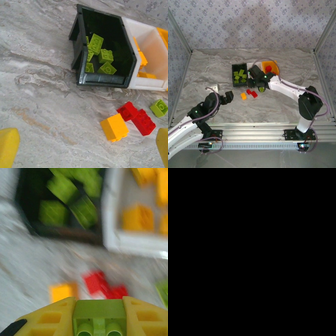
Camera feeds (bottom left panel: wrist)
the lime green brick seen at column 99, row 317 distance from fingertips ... 2.3 centimeters
